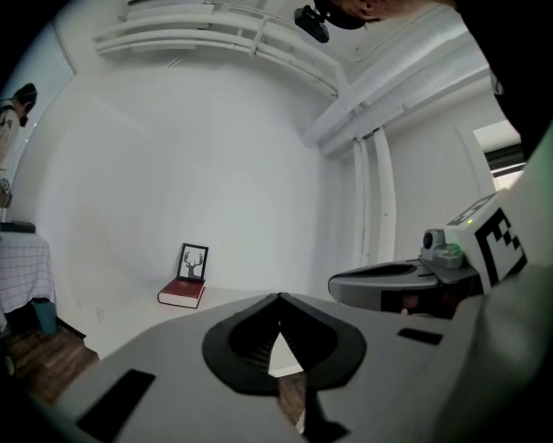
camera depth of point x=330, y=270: 41.1 in.
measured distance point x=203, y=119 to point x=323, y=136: 39.5 in.
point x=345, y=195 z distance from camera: 47.0 in.
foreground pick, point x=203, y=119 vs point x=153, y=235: Point x=153, y=235.
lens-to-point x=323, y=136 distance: 42.1 in.
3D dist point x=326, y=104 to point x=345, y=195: 49.2 in.
